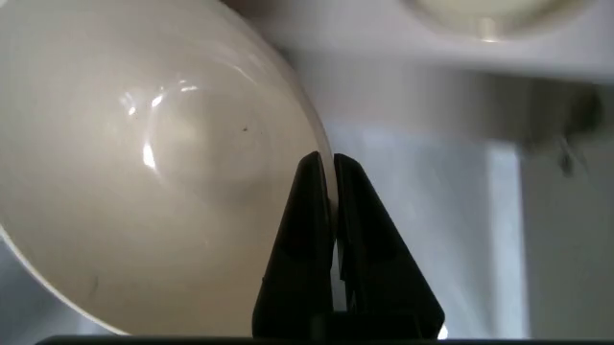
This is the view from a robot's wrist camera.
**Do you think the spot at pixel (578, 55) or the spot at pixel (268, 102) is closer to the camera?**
The spot at pixel (268, 102).

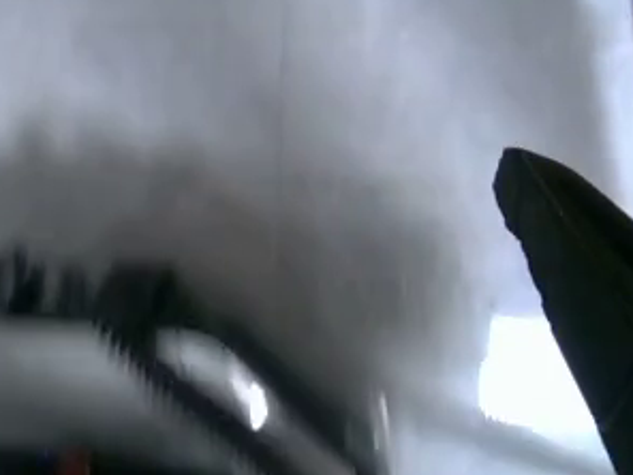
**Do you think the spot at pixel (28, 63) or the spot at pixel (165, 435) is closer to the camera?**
The spot at pixel (165, 435).

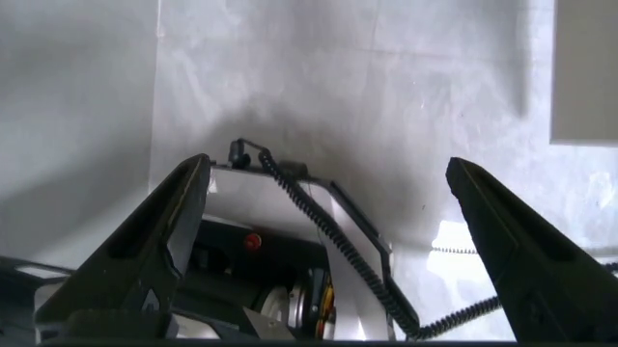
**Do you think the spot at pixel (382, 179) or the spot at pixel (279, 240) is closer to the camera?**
The spot at pixel (279, 240).

